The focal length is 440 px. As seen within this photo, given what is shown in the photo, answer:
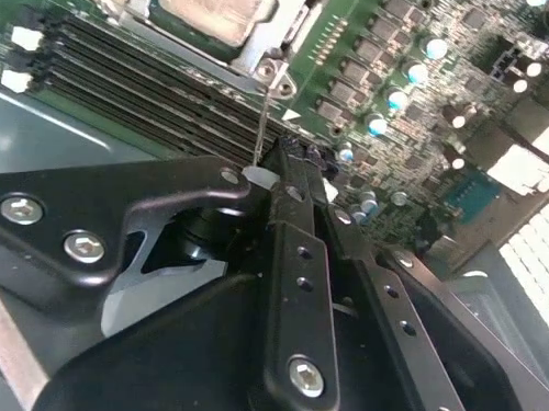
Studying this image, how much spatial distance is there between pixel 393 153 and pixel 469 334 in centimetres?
13.1

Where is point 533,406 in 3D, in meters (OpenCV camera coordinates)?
(0.048, 0.038, 0.084)

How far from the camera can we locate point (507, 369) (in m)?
0.09

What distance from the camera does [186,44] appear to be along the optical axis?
18.6 cm

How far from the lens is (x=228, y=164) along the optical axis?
11.4cm

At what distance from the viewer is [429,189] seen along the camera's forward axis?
227 mm

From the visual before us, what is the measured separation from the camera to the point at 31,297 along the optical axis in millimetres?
66

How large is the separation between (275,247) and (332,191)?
0.396 feet

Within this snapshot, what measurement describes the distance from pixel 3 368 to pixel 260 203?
6.8cm

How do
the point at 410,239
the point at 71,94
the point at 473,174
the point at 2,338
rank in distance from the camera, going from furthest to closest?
the point at 410,239 > the point at 473,174 > the point at 71,94 > the point at 2,338

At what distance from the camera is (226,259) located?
0.367ft

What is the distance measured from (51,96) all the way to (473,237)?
0.21 metres

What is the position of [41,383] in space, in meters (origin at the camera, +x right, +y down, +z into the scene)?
(-0.032, 0.025, 0.060)

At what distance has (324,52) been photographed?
18.9 cm

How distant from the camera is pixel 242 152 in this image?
21.6 centimetres

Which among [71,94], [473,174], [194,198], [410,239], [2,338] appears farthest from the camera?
[410,239]

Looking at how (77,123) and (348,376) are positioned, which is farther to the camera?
(77,123)

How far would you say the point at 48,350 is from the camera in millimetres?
63

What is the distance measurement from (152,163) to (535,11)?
0.572 ft

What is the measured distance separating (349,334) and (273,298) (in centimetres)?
2.0

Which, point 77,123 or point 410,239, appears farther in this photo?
point 410,239

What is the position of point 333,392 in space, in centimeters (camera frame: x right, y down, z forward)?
(0.8, 2.7, 6.3)
